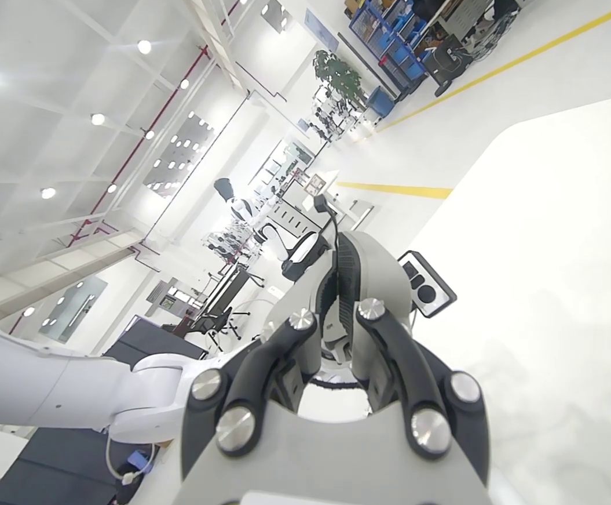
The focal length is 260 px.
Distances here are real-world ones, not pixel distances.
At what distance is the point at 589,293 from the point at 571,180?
0.724 feet

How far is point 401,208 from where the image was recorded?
2.319 m

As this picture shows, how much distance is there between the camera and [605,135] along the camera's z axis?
36.7cm

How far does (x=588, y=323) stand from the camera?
26.1 centimetres

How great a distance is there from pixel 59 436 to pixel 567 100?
19.720 ft

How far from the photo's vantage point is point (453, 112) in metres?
2.546

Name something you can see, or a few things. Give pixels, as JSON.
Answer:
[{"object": "thin black zip tie", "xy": [319, 200]}]

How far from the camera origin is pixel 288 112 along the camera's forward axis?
6104mm

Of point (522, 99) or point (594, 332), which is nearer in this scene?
point (594, 332)

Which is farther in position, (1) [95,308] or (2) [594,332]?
(1) [95,308]

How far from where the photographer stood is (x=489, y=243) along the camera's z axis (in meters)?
0.442

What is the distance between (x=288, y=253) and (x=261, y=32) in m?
5.234

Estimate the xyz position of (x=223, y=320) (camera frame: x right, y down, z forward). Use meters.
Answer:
(-1.241, 1.061, 4.284)

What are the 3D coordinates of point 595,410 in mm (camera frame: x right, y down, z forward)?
(287, 157, 224)

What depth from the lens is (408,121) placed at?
11.859ft

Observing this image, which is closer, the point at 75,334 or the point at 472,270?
the point at 472,270

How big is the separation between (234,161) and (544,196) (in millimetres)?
6843

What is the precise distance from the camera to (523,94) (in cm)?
171.6
